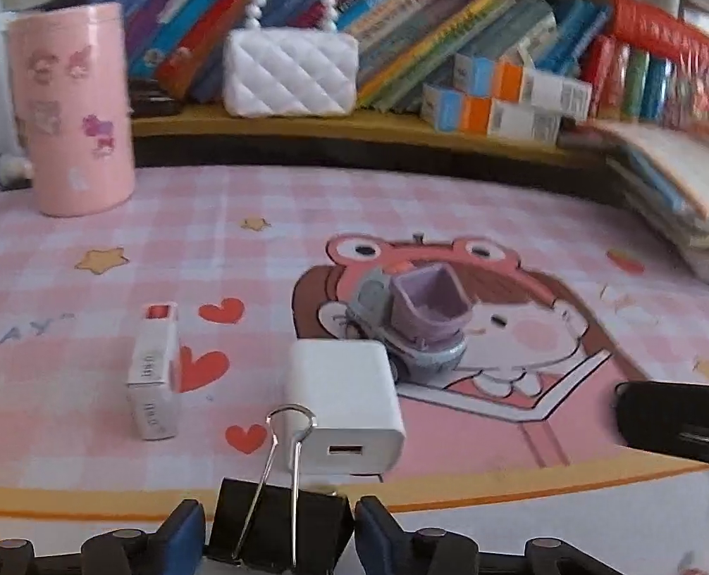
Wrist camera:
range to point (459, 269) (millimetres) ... 343
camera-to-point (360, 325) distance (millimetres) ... 250
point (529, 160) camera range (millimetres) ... 528
